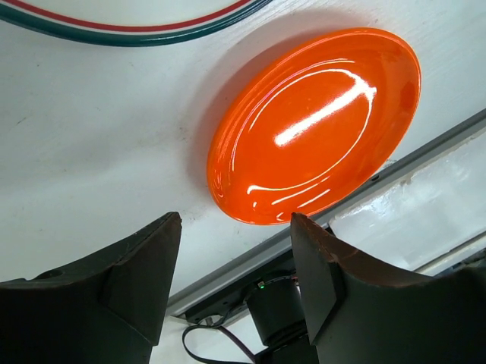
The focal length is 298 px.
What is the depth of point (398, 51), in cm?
16.1
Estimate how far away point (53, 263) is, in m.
0.201
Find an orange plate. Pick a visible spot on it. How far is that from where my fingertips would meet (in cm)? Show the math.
Where the fingertips would meet: at (233, 218), depth ≈ 14.9 cm
Orange plate: at (315, 125), depth ≈ 19.7 cm
Ahead = object depth - fingertip depth = 19.7 - 14.9 = 4.8 cm
Right of the fingertips ≈ 5.2 cm
Down from the fingertips ≈ -5.6 cm
Total distance = sqrt(ahead^2 + right^2 + down^2) = sqrt(4.8^2 + 5.2^2 + (-5.6)^2) = 9.0 cm
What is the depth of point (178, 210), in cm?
21.1
